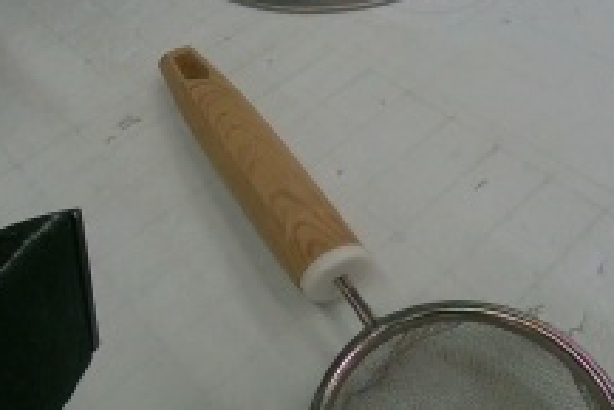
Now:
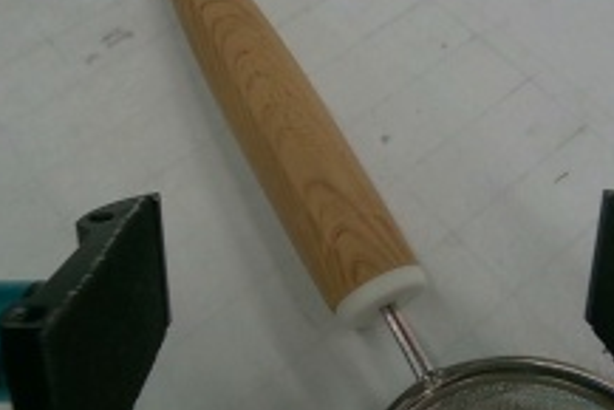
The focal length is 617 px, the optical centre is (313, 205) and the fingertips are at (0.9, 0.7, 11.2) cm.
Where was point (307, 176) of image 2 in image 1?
[271, 191]
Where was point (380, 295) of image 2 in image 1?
[330, 266]
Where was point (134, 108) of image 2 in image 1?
[143, 170]
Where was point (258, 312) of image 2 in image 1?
[244, 305]
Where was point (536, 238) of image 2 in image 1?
[463, 230]
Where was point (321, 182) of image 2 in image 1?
[282, 193]
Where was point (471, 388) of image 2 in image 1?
[408, 331]
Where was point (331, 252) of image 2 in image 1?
[292, 241]
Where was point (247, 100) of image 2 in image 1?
[226, 146]
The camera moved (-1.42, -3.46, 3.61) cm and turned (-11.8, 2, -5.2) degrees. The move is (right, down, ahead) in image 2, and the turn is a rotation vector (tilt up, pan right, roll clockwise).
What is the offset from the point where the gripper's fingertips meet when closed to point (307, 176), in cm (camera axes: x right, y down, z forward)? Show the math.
Same point in image 1: (271, 191)
Lens distortion: small
Without the rotation = (271, 191) rotated by (11.8, -2, 5.2) degrees = (255, 56)
Disparity in y = 56 − 176 = -120 px
Pixels from centre = 56 − 205 = -149 px
Depth = (focal length × move down − pixels from centre × move ahead) ÷ disparity = (617 × (-3.46) − (-149) × 3.61) ÷ (-120) = (-2134.82 − (-537.89)) ÷ (-120) = -1596.93 ÷ (-120) = 13.3 cm
Right of the camera = (x − centre x) × depth ÷ focal length = (307 − 313) × 13.3 ÷ 617 = -0.1 cm
Down from the camera = (y − centre y) × depth ÷ focal length = (176 − 205) × 13.3 ÷ 617 = -0.6 cm
From the fingertips = (right, down, depth) − fingertips = (-0.1, -0.6, 13.3) − (0.9, 0.7, 11.2) = (-1.0, -1.3, 2.1) cm
Between the fingers? no
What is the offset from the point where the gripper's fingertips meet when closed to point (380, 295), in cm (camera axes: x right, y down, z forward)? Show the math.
Same point in image 1: (330, 266)
Lens distortion: small
Without the rotation = (330, 266) rotated by (11.8, -2, 5.2) degrees = (309, 139)
Disparity in y = 139 − 295 = -156 px
Pixels from centre = 139 − 205 = -66 px
Depth = (focal length × move down − pixels from centre × move ahead) ÷ disparity = (617 × (-3.46) − (-66) × 3.61) ÷ (-156) = (-2134.82 − (-238.26)) ÷ (-156) = -1896.56 ÷ (-156) = 12.2 cm
Right of the camera = (x − centre x) × depth ÷ focal length = (380 − 313) × 12.2 ÷ 617 = 1.3 cm
Down from the camera = (y − centre y) × depth ÷ focal length = (295 − 205) × 12.2 ÷ 617 = 1.8 cm
From the fingertips = (right, down, depth) − fingertips = (1.3, 1.8, 12.2) − (0.9, 0.7, 11.2) = (0.4, 1.1, 1.0) cm
Between the fingers? maybe
